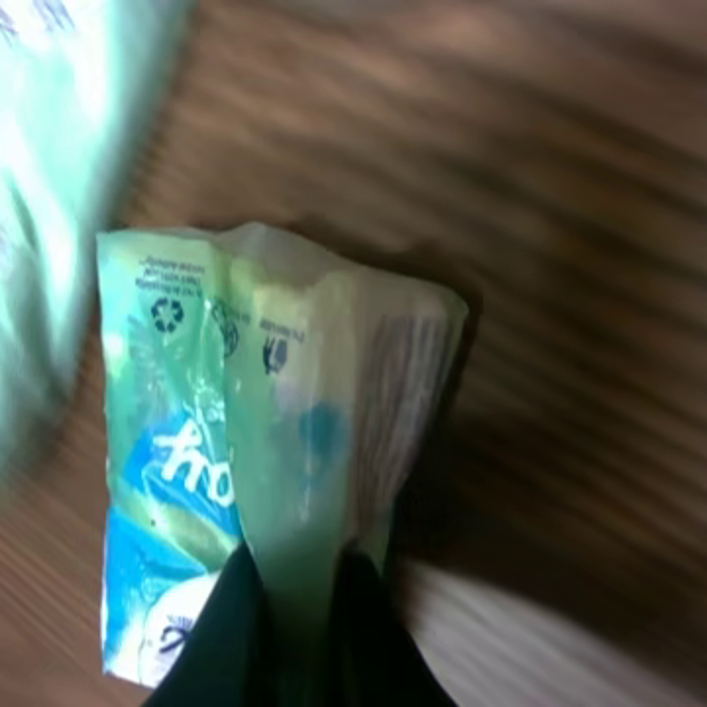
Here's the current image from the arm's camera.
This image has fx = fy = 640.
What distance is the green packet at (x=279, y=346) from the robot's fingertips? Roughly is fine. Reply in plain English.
Measured at the fingertips, my distance to the green packet at (x=279, y=346) is 4 centimeters.

